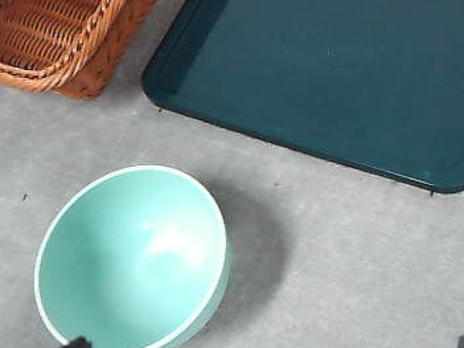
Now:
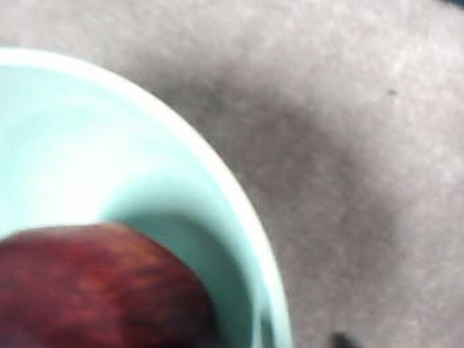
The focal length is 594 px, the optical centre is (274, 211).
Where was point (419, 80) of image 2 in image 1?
[286, 178]
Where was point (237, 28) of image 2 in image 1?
[218, 166]
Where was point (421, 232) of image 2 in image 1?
[288, 231]
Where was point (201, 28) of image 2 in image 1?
[204, 167]
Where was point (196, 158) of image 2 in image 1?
[199, 194]
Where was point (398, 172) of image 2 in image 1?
[279, 211]
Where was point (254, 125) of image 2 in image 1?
[225, 200]
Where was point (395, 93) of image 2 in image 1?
[278, 183]
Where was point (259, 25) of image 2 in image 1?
[226, 164]
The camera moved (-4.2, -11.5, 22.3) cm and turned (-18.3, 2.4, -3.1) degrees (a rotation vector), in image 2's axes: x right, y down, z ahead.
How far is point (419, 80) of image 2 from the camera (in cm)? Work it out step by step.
Same point in image 1: (286, 178)
Lens distortion: small
Without the rotation = (286, 178) rotated by (18.3, -2.4, 3.1) degrees = (268, -23)
Disparity in x = 268 − 419 = -151 px
Pixels from centre = 268 − 274 = -6 px
Depth = (focal length × move right − pixels from centre × move ahead) ÷ disparity = (594 × (-4.2) − (-6) × 22.3) ÷ (-151) = (-2494.8 − (-133.8)) ÷ (-151) = -2361 ÷ (-151) = 15.6 cm
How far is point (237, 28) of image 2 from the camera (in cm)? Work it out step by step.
Same point in image 1: (218, 166)
Lens distortion: small
Without the rotation = (218, 166) rotated by (18.3, -2.4, 3.1) degrees = (195, -41)
Disparity in y = -41 − 28 = -69 px
Pixels from centre = -41 − 211 = -252 px
Depth = (focal length × move down − pixels from centre × move ahead) ÷ disparity = (594 × (-11.5) − (-252) × 22.3) ÷ (-69) = (-6831 − (-5619.6)) ÷ (-69) = -1211.4 ÷ (-69) = 17.6 cm
